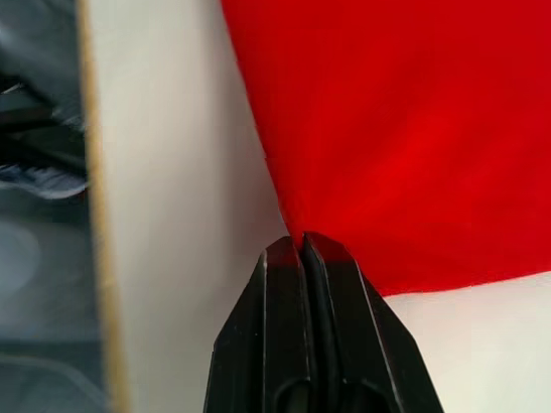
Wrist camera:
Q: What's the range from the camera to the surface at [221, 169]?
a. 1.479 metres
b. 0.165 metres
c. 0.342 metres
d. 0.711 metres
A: b.
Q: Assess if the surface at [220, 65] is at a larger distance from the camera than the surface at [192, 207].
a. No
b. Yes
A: b.
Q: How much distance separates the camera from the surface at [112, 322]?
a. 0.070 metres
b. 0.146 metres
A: b.
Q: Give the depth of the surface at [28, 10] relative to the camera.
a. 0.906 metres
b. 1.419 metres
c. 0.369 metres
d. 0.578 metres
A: c.
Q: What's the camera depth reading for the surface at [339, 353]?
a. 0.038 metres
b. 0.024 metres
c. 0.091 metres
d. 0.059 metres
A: d.
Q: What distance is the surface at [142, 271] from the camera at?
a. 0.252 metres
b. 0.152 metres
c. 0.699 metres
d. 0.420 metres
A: b.
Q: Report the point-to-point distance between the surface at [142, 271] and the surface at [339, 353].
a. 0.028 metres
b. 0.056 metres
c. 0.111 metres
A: c.
